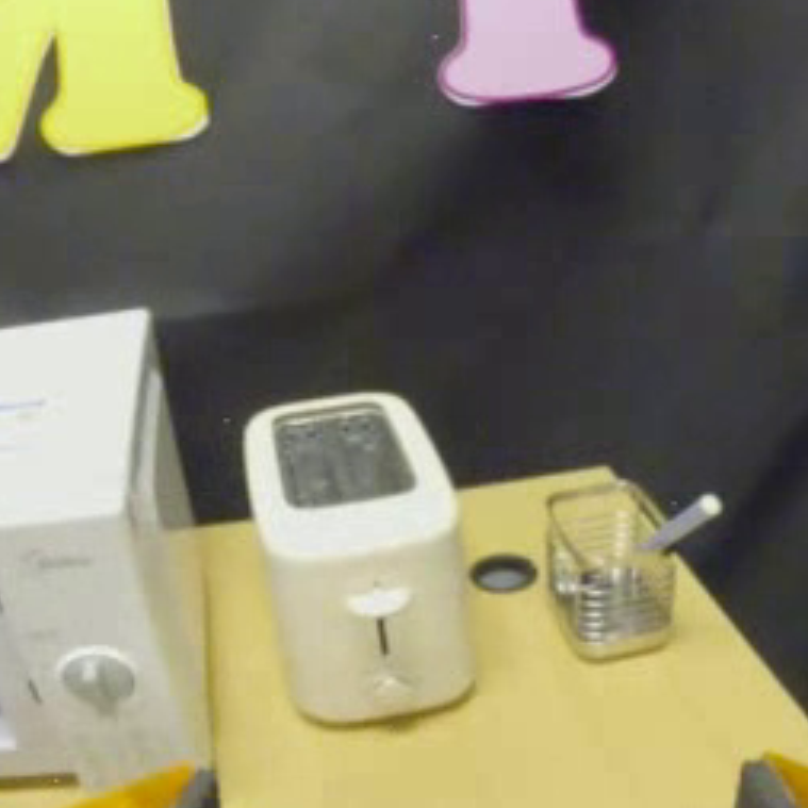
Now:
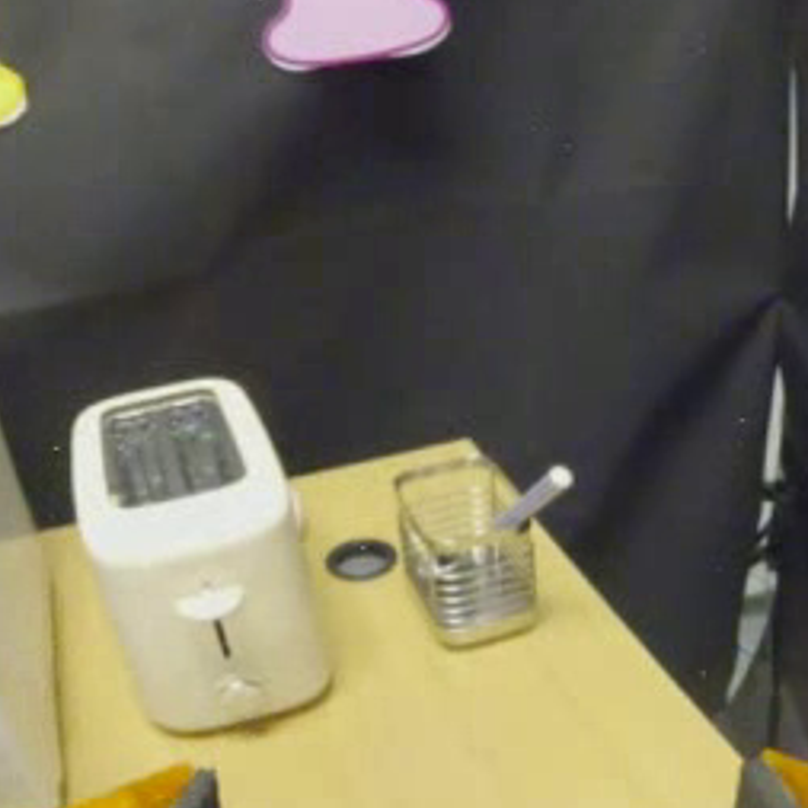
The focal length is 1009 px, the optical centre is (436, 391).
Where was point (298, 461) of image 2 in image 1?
[462, 475]
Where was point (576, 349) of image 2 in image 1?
[714, 386]
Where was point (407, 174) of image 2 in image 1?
[564, 209]
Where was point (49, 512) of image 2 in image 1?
[215, 508]
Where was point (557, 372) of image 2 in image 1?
[694, 407]
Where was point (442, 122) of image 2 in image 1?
[600, 162]
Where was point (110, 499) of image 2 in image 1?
[283, 499]
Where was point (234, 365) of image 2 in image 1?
[397, 381]
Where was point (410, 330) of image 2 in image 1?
[559, 359]
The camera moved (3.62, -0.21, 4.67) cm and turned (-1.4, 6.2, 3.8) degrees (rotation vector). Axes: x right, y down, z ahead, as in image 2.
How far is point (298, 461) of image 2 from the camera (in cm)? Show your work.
Match in image 1: (462, 475)
Lens distortion: too large to triangulate
Depth ≈ 102.3 cm
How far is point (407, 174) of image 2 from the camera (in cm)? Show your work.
Match in image 1: (564, 209)
Lens distortion: too large to triangulate
Depth ≈ 94.2 cm
